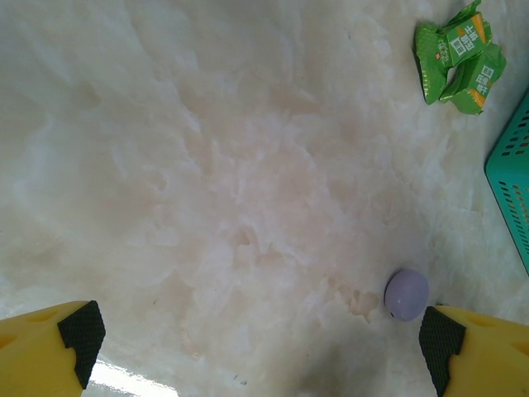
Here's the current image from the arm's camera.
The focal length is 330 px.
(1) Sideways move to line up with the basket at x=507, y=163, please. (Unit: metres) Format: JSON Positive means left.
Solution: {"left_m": -0.261}
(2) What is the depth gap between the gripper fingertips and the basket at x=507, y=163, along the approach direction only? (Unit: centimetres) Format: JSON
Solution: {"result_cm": 25.6}
